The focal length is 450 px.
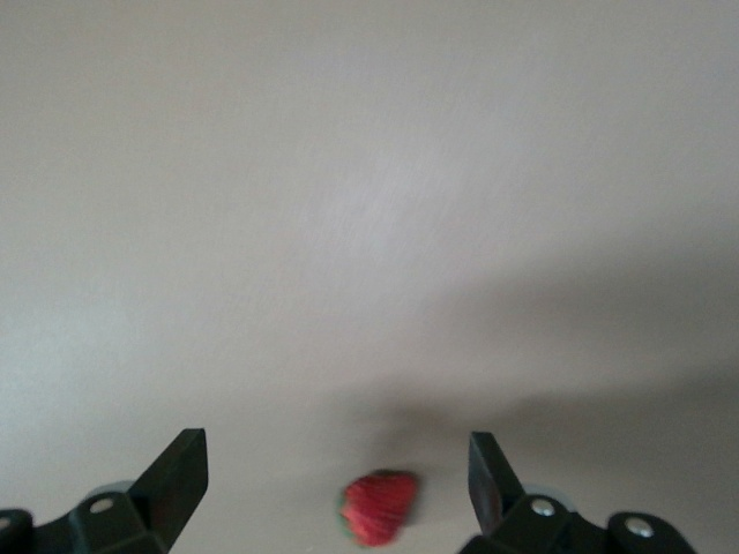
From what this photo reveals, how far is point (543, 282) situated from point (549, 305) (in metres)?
0.010

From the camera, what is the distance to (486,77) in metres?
0.192

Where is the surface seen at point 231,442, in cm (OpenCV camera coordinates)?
(-7.8, 9.1, 24.7)

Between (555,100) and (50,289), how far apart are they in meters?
0.306

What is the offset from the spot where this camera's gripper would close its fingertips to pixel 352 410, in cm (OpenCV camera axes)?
(0.1, 0.6, 5.9)

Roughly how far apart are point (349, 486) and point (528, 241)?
144 millimetres

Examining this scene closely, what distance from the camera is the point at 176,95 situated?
240 mm

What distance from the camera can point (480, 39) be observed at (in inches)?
7.53

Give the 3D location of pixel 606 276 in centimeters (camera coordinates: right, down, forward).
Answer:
(9.7, -0.1, 18.4)

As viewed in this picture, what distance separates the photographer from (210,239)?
24.0cm

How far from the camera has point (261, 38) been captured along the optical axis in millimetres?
222

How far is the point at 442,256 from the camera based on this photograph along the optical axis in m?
0.204

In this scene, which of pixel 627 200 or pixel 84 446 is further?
pixel 84 446

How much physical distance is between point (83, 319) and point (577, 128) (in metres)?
0.291

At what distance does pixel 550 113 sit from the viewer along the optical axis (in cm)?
18.5

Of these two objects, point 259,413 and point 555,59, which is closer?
point 555,59

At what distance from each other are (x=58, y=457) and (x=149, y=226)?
171mm

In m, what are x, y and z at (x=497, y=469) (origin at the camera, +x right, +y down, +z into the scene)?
(0.034, 0.053, 0.123)

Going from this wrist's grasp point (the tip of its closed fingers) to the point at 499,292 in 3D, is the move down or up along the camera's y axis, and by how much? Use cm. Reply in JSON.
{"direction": "up", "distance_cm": 5.4}

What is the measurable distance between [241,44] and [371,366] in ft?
0.574

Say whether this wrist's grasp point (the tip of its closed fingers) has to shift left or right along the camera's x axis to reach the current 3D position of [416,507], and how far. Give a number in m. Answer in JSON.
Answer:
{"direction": "right", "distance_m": 0.032}

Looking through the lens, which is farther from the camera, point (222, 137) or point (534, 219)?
point (222, 137)

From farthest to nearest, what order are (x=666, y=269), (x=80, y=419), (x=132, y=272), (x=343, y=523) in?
(x=80, y=419)
(x=132, y=272)
(x=343, y=523)
(x=666, y=269)

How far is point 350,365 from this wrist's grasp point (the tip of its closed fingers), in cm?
6.0

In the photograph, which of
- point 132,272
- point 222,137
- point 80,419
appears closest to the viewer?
point 222,137

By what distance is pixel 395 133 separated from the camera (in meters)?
0.206

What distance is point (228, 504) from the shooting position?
0.251m
